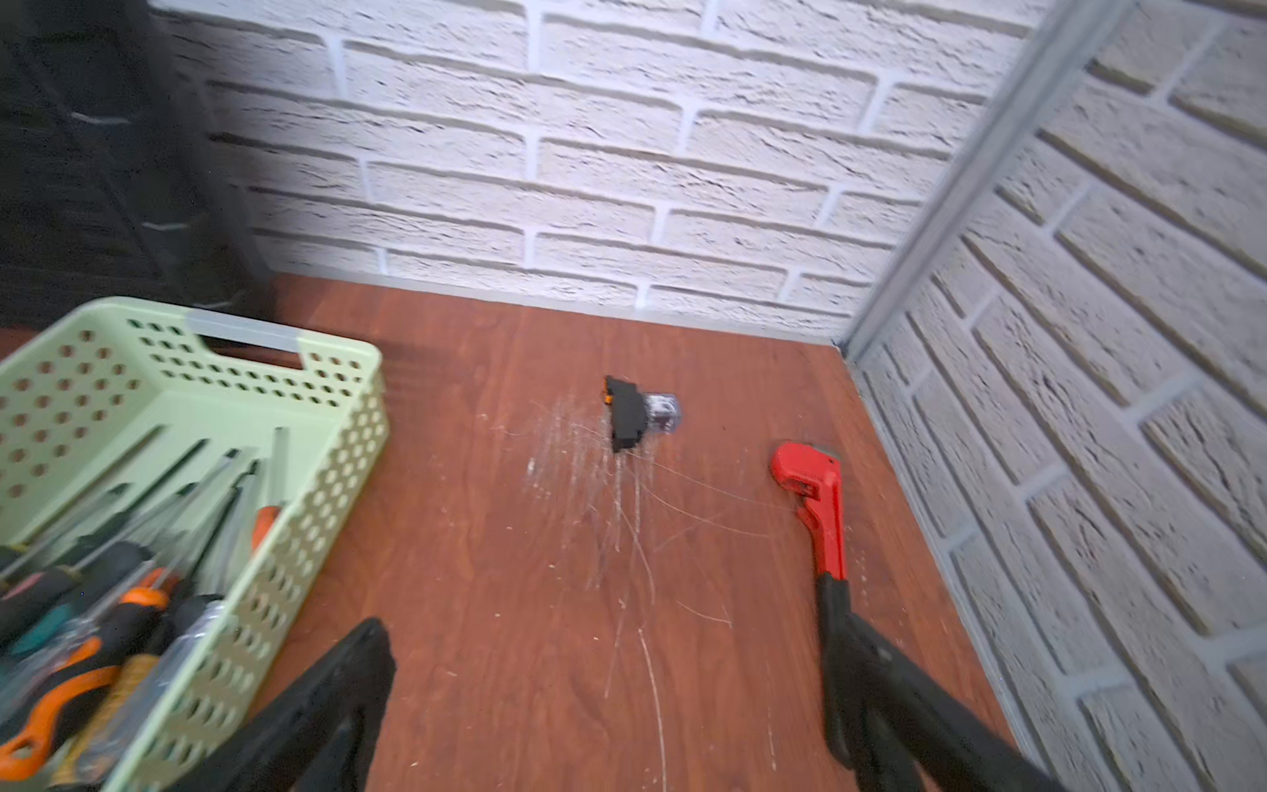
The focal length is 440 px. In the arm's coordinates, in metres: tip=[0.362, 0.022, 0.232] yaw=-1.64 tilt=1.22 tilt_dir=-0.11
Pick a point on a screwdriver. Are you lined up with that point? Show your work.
Screwdriver: pixel (274, 468)
Going straight down, the gripper lands at: (570, 768)
Offset right in the image ≈ -0.242 m
Offset up in the image ≈ 0.166 m
Image right, in the arm's axes = (cos(yaw), sin(yaw)) = (cos(-1.64), sin(-1.64)) = (-0.069, -0.998)
Image up, in the arm's axes = (-sin(yaw), cos(yaw)) = (0.998, -0.069)
Move = offset right * image right + offset up * image up = -0.242 * (-0.069, -0.998) + 0.166 * (0.998, -0.069) = (0.182, 0.230) m
New position = tip + move = (0.362, 0.022) + (0.182, 0.230) = (0.544, 0.252) m
Distance to move = sqrt(0.182^2 + 0.230^2) = 0.293 m
Lined up (within 0.02 m)? 0.293 >= 0.02, so no
